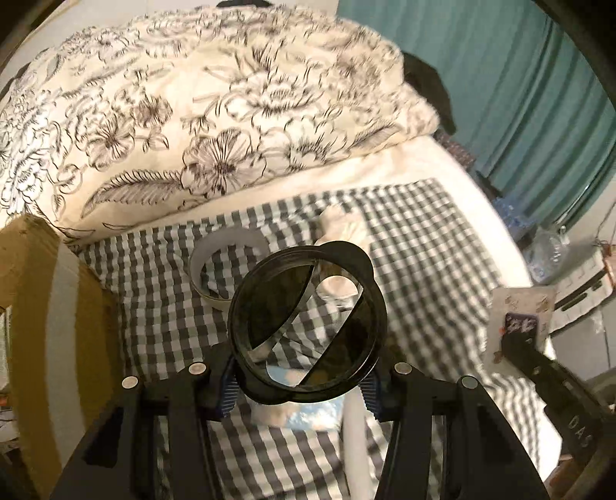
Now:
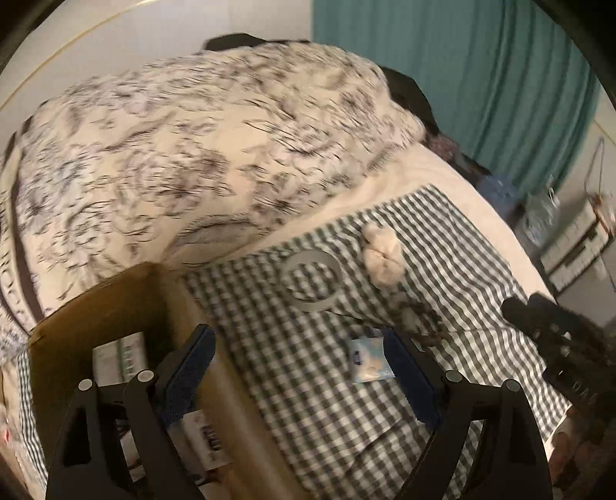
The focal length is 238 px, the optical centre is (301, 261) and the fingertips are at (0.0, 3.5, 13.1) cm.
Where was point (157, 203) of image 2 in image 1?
[87, 152]
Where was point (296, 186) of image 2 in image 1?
[247, 147]
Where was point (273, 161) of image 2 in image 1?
[226, 114]
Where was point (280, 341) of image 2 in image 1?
[176, 340]
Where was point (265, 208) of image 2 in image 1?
[203, 169]
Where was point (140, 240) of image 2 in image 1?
[64, 192]
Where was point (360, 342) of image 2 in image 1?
[274, 371]
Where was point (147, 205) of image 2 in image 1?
[78, 154]
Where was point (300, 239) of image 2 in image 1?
[240, 214]
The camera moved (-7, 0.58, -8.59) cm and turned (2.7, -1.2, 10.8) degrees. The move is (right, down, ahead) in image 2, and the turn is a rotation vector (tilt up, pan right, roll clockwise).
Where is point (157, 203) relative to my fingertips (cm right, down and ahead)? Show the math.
Same point in image 1: (87, 152)
Lens distortion: too large to triangulate
Depth ≈ 26.1 cm
Right of the camera ≈ -18.7 cm
Down from the camera ≈ -7.5 cm
From the fingertips = (right, down, depth) - fingertips = (-18.7, -7.5, 26.1) - (0.0, 3.5, 13.1) = (-18.7, -11.0, 13.0) cm
Would the fingertips close on that exact spot? no
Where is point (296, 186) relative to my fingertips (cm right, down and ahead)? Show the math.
Same point in image 1: (247, 147)
Lens distortion: too large to triangulate
Depth ≈ 33.6 cm
Right of the camera ≈ -0.7 cm
Down from the camera ≈ -10.9 cm
From the fingertips = (right, down, depth) - fingertips = (-0.7, -10.9, 33.6) - (0.0, 3.5, 13.1) = (-0.7, -14.4, 20.5) cm
Would the fingertips close on that exact spot? no
